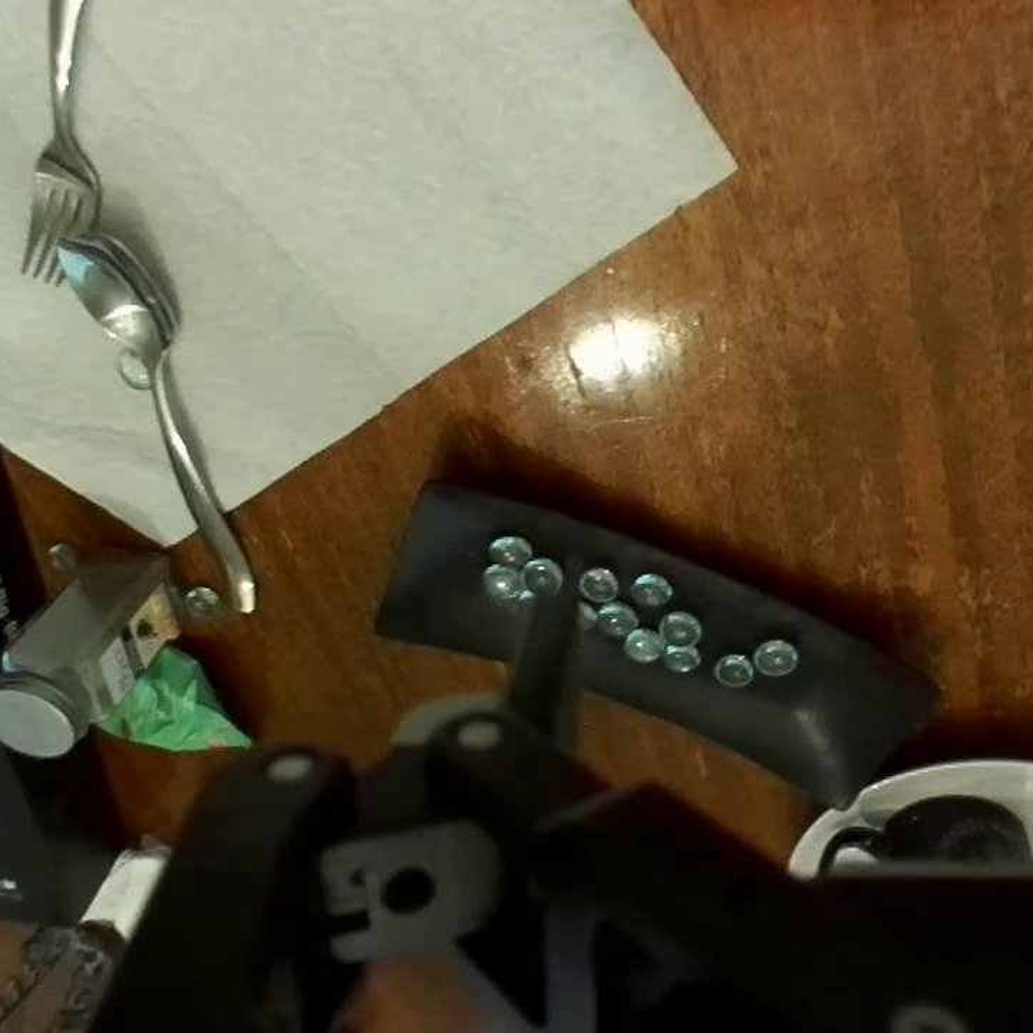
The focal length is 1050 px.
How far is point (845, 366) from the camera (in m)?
0.44
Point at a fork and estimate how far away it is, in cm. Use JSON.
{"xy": [63, 162], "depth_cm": 41.7}
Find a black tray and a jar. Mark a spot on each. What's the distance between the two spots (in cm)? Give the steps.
Black tray: at (796, 709), depth ≈ 51.5 cm
Jar: at (101, 624), depth ≈ 48.9 cm
Offset across the image ≈ 33.0 cm
Depth offset = 51.5 − 48.9 = 2.6 cm
Total distance = √(offset across the image² + depth offset²) = √(33.0² + 2.6²) = 33.1 cm
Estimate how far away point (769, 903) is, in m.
0.08
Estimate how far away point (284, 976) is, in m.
0.09
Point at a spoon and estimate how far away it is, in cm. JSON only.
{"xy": [109, 296], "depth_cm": 43.7}
